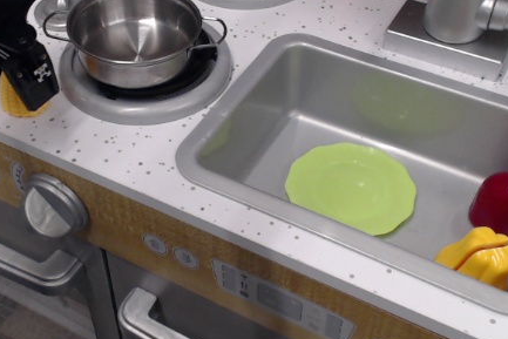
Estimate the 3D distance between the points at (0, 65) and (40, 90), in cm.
5.9
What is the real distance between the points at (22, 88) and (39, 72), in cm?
2.0
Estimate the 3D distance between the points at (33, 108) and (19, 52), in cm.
4.9
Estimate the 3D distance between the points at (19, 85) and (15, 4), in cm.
5.3
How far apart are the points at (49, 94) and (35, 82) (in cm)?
1.7
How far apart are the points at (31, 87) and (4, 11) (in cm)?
5.4
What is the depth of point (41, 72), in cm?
46.2
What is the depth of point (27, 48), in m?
0.443
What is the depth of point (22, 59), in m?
0.458
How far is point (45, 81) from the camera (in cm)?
49.3
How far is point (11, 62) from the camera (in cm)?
45.9
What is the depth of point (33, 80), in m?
0.472
